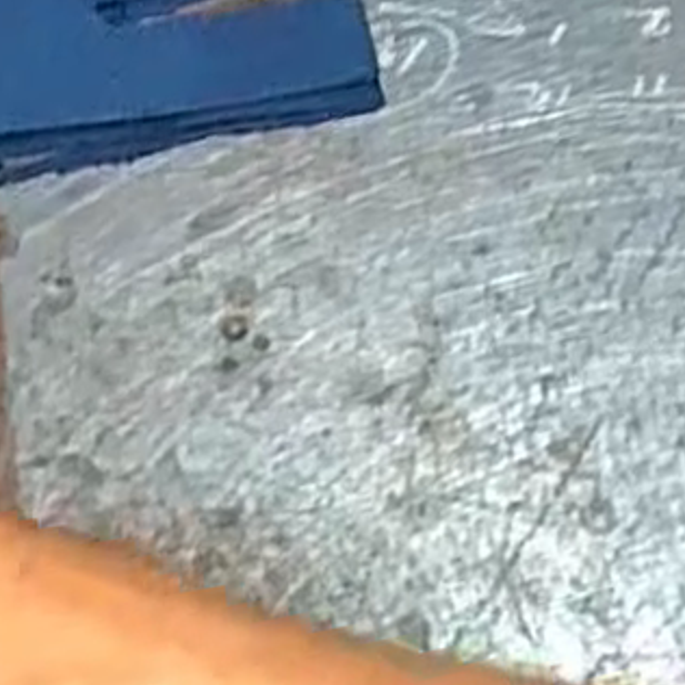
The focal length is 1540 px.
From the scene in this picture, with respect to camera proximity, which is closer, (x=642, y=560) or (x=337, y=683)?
(x=337, y=683)

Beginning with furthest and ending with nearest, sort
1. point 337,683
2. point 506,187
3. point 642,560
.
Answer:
point 506,187, point 642,560, point 337,683

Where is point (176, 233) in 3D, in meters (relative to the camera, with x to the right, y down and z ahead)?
(-0.049, -0.032, 0.454)

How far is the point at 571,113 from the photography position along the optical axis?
468mm

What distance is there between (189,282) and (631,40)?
15.7cm

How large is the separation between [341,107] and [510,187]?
0.057 meters

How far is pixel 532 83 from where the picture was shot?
47.2cm

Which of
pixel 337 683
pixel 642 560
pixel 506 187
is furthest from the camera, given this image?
pixel 506 187

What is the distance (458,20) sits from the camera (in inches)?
18.81

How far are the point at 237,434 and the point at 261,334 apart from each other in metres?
0.030

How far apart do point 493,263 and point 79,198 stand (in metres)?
0.124

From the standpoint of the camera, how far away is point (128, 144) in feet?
1.512

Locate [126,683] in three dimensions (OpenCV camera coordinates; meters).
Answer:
(-0.034, 0.053, 0.248)

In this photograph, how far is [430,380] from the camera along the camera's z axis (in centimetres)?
43.6

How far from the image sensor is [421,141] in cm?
46.5

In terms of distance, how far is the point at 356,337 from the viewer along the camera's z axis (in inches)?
17.37

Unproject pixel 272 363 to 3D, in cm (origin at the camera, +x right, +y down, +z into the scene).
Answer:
(-2.0, 0.6, 43.9)

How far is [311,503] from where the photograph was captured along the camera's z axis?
424 millimetres

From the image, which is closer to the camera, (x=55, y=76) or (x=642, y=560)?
(x=642, y=560)

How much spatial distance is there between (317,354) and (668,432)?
0.323 feet

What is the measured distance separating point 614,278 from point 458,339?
0.049m

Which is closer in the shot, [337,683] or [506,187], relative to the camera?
[337,683]

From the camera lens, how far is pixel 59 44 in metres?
0.467
